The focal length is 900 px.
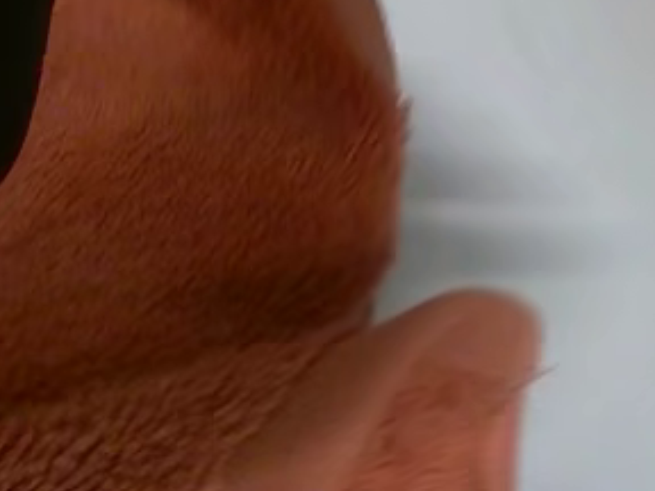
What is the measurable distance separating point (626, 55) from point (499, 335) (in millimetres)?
261

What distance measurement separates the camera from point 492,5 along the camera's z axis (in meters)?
0.320

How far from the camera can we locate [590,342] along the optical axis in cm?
26.3

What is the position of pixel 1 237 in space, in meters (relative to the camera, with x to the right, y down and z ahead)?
(-0.049, -0.002, 0.145)

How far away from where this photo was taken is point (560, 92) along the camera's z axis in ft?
1.065

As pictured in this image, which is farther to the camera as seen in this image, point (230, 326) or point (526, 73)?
point (526, 73)

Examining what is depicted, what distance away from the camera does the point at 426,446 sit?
6.18 inches

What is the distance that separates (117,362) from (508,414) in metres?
0.073

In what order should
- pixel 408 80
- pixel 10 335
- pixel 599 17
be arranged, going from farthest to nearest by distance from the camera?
pixel 599 17 > pixel 408 80 > pixel 10 335

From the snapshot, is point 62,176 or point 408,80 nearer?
point 62,176

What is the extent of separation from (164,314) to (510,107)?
18.0 cm

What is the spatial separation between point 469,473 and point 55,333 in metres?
0.074

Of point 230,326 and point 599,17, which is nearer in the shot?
point 230,326

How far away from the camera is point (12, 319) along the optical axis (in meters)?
0.138

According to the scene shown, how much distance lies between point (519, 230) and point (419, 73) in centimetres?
5.7

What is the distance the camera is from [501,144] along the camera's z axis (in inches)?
11.15

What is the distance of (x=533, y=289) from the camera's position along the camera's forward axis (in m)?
0.257

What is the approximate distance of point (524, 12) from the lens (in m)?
0.334

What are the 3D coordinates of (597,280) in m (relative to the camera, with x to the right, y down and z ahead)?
(0.087, 0.012, 0.283)

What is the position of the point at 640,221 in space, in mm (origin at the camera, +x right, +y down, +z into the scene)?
(115, -8, 320)

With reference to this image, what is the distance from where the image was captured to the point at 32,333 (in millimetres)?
138

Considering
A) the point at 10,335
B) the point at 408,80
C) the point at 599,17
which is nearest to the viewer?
the point at 10,335
